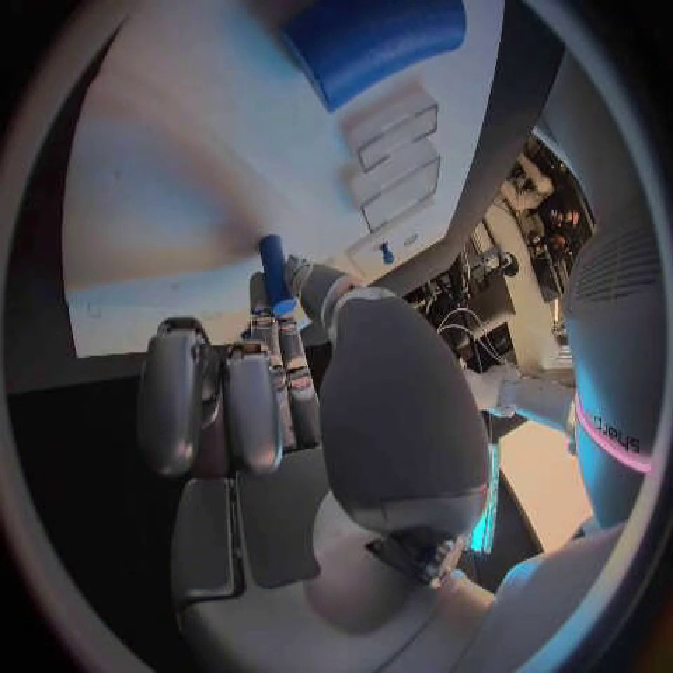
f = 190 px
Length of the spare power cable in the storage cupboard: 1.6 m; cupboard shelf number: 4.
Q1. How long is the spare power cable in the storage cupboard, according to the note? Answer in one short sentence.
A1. The spare power cable is 1.6 m long.

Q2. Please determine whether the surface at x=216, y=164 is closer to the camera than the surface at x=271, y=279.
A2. Yes.

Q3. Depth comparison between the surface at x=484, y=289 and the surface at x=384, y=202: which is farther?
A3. The surface at x=484, y=289.

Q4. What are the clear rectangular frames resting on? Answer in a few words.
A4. On the white tabletop

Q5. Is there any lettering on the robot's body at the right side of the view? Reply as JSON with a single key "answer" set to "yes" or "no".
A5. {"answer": "yes"}

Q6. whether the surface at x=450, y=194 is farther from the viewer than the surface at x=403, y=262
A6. No.

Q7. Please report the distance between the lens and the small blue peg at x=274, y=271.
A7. 12.1 cm.

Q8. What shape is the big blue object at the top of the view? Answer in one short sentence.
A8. It is a thick, curved arc.

